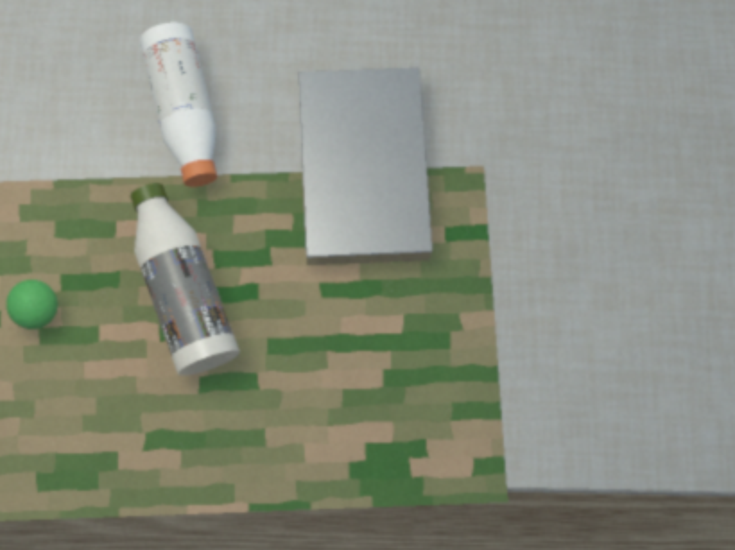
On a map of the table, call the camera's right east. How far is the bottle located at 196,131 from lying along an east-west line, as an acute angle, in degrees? ~75 degrees
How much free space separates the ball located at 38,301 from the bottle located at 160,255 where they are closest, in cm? ~7 cm
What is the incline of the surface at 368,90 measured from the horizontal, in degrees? ~0 degrees
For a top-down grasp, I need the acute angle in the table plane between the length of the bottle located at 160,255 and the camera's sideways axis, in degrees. ~69 degrees
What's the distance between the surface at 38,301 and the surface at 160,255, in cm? ~11 cm
